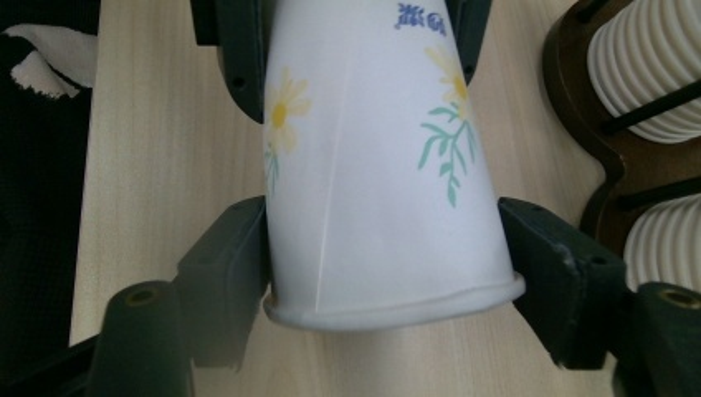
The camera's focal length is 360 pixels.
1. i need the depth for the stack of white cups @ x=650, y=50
15.2 centimeters
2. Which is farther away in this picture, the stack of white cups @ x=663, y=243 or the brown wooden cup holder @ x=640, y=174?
the brown wooden cup holder
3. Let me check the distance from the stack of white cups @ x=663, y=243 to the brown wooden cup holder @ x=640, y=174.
4.3 centimeters
